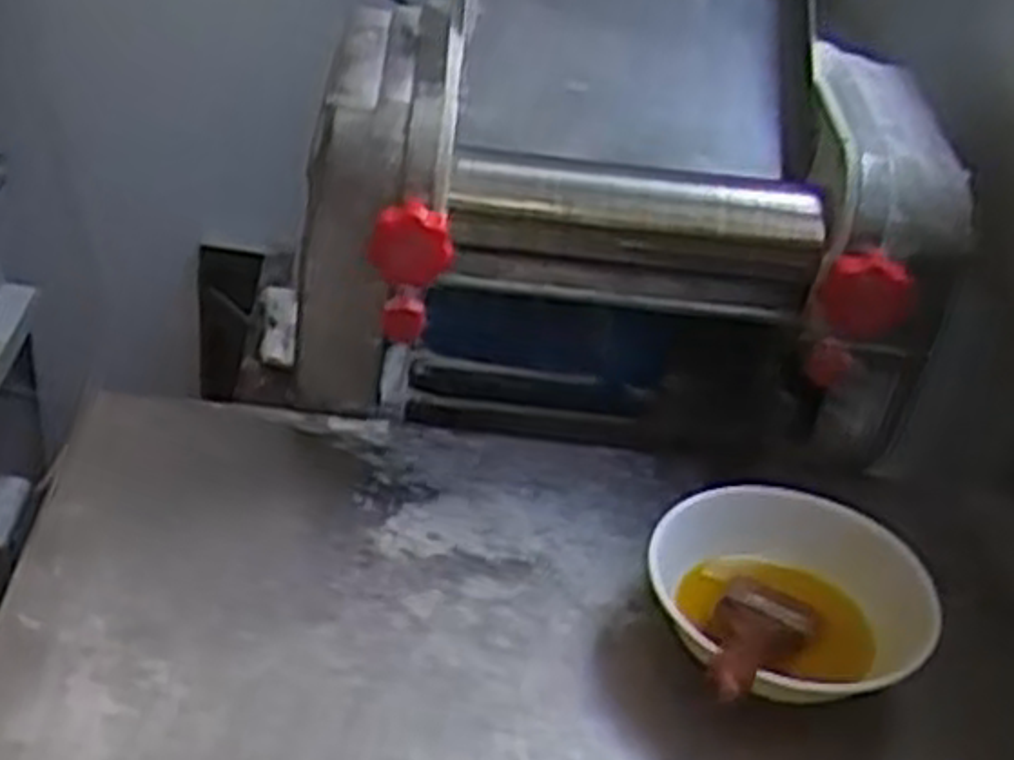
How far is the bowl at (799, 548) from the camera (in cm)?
69.7
